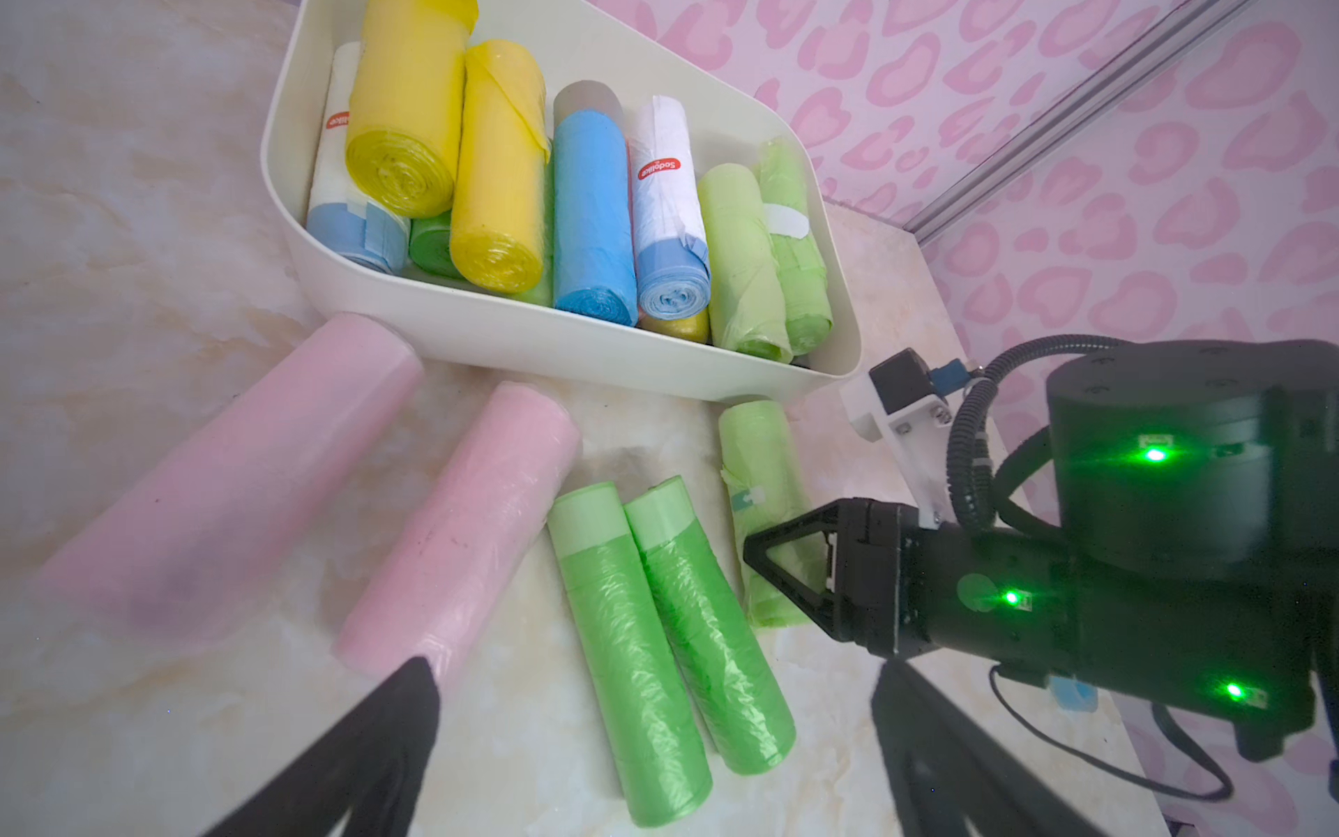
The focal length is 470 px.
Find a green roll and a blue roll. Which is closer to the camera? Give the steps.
Green roll: at (657, 748), depth ≈ 21.0 cm
Blue roll: at (593, 224), depth ≈ 24.7 cm
Depths: 21.0 < 24.7
Closer to the camera: green roll
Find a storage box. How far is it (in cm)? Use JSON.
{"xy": [462, 326], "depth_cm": 22.3}
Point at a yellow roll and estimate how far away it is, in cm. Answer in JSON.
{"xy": [402, 152], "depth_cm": 20.9}
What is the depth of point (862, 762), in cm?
31.0
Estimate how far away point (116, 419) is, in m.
0.191
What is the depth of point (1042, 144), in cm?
58.2
